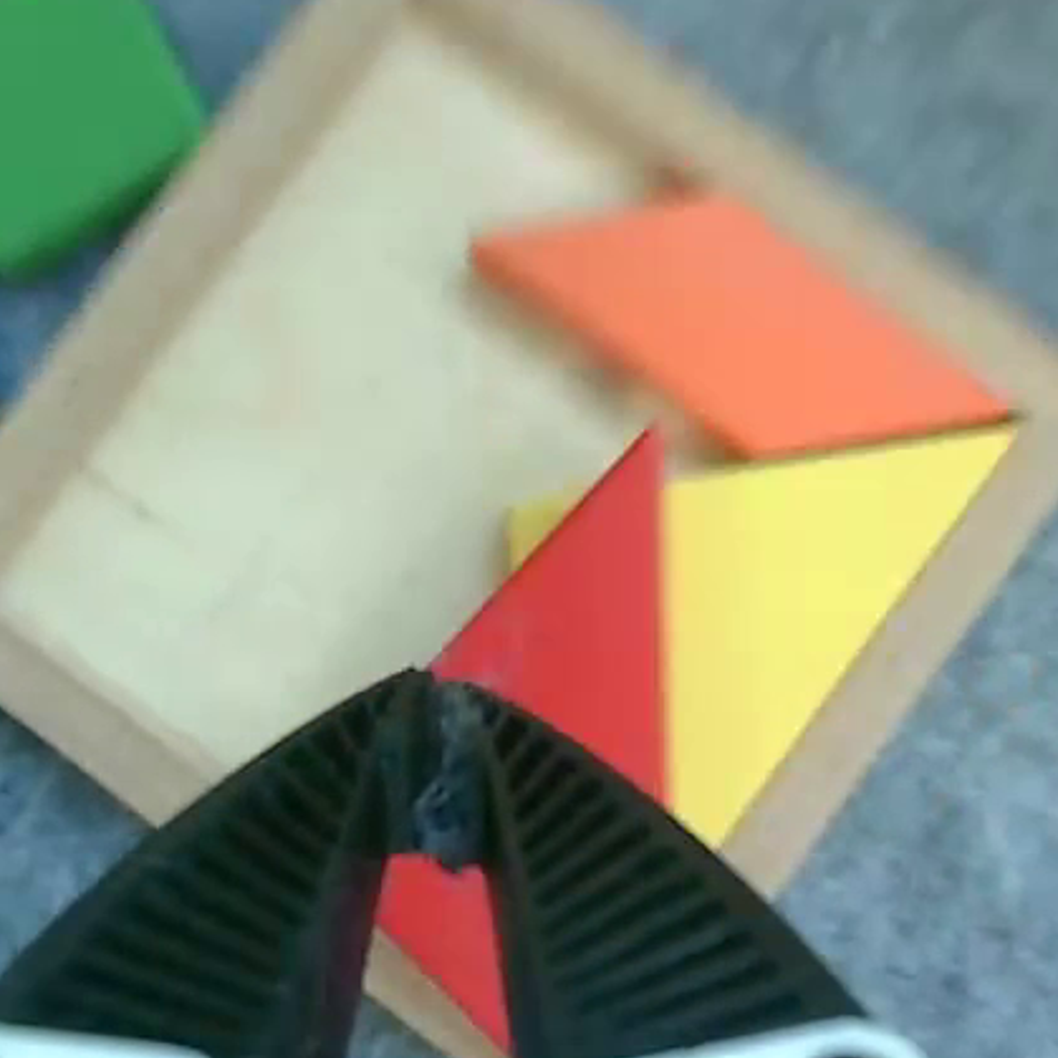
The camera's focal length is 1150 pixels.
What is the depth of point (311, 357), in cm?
18.5
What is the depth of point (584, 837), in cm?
10.0
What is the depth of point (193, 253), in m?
0.186
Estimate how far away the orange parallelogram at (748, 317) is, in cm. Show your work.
True size ≈ 3.3 cm
Edge pixels: (681, 413), (799, 246)
Apparent size = sqrt((799 - 681)^2 + (413 - 246)^2) = 204 px
Distance from the camera = focal length * true size / apparent size = 1150 * 3.3 / 204 = 18.6 cm
